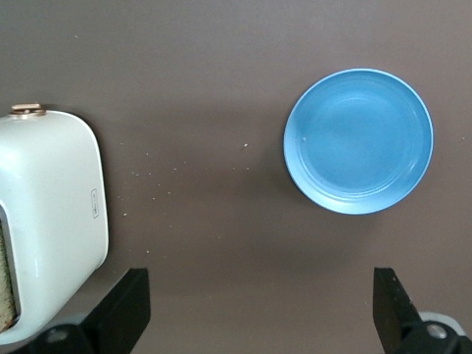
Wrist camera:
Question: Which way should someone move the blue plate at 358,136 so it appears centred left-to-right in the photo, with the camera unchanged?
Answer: left

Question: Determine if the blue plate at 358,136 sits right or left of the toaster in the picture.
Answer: right

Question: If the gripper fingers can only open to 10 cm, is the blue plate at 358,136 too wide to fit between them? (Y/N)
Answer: Y

